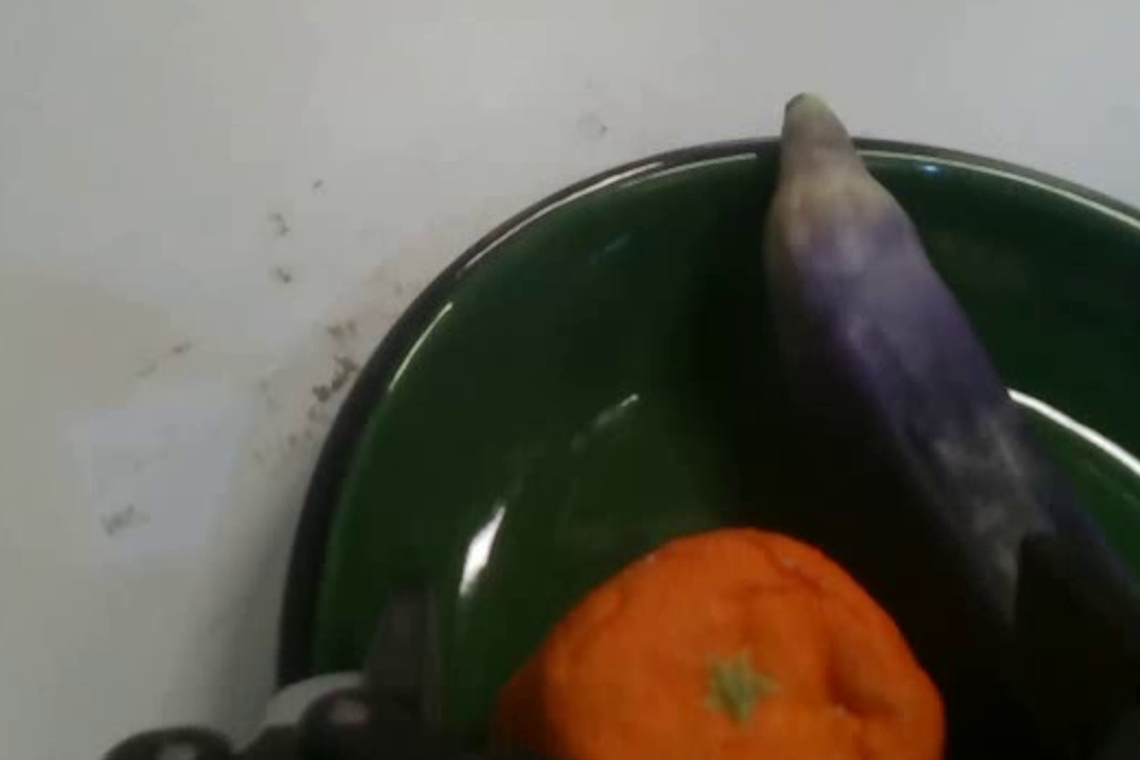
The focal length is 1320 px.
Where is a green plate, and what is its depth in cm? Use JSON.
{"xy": [571, 409], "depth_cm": 24.8}
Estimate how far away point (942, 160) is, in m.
0.268
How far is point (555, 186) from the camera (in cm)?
29.1
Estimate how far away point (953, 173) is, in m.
0.268
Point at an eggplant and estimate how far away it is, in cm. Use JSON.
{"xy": [892, 370], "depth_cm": 22.2}
